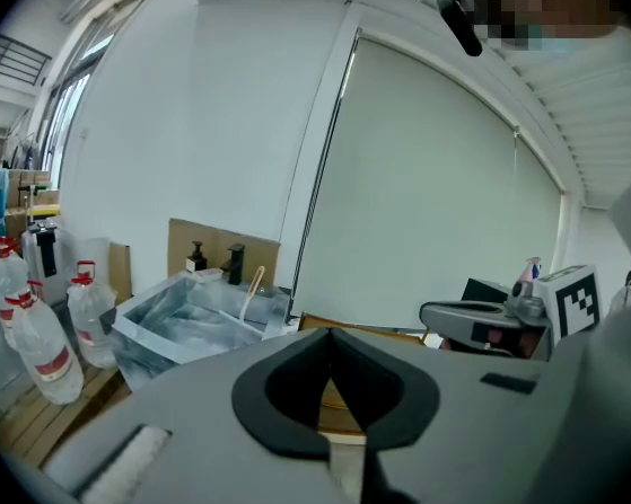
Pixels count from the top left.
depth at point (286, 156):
71cm.
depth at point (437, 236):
102cm.
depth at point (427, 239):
102cm.
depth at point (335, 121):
85cm.
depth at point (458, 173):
93cm.
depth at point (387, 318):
114cm.
